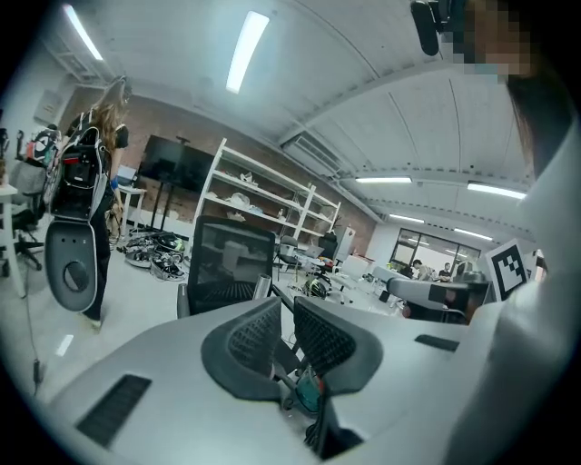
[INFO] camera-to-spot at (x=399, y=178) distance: 2.19 meters
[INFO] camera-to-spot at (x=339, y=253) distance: 4.34 meters
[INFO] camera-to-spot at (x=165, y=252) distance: 1.51 meters
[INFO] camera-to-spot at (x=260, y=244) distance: 0.86 meters
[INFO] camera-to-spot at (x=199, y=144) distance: 2.29 meters
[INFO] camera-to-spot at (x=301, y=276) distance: 3.17 meters
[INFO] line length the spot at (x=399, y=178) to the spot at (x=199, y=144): 4.11 meters
